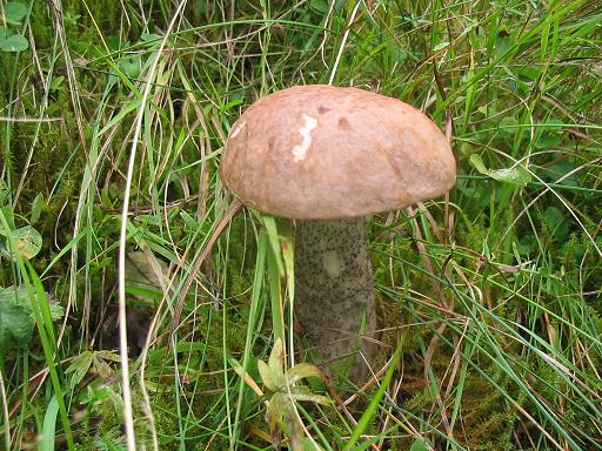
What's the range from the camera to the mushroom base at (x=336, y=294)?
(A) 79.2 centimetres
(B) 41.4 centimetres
(B)
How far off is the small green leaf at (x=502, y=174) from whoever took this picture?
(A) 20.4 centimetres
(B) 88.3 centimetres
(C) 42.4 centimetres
(C)
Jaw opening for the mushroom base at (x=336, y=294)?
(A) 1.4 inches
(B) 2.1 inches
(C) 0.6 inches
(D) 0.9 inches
(A)
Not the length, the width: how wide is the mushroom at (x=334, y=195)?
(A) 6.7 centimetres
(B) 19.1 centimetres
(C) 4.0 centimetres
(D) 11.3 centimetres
(D)
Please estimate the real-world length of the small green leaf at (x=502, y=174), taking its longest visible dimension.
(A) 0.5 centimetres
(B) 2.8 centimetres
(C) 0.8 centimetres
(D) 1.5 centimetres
(B)
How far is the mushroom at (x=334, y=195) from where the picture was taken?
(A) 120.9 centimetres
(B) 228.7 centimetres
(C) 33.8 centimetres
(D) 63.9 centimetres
(C)
